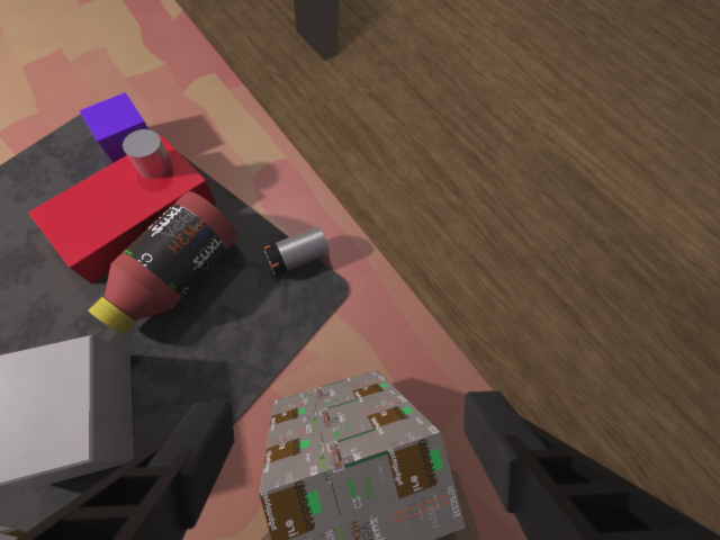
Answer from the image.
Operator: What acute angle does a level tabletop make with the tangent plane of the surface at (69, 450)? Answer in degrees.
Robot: 0
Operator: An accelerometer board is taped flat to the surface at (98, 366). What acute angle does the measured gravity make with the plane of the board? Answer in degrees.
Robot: 1
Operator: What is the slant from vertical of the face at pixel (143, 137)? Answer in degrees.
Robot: 90
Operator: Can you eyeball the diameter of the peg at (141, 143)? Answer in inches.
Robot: 1
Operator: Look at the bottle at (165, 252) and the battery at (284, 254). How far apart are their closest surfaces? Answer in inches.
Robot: 1
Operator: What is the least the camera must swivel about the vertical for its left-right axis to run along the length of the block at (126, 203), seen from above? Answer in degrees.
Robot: 44
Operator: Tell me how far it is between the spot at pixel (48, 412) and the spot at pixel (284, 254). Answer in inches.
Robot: 7
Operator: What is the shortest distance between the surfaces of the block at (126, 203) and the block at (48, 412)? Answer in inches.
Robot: 3
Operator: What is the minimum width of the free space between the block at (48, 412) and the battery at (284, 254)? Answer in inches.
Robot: 5
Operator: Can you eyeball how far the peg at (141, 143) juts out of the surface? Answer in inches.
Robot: 1
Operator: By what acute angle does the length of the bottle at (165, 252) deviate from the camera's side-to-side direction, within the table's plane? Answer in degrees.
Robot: 57
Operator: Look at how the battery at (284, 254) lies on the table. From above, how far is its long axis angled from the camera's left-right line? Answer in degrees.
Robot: 26
